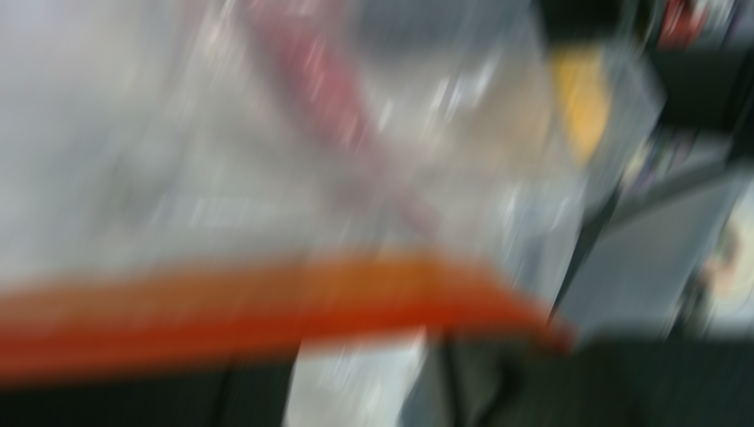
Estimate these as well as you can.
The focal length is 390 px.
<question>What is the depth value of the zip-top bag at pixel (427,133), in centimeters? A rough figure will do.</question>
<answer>Roughly 15 centimetres.</answer>
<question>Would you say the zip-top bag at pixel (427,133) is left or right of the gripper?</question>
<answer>Right.</answer>
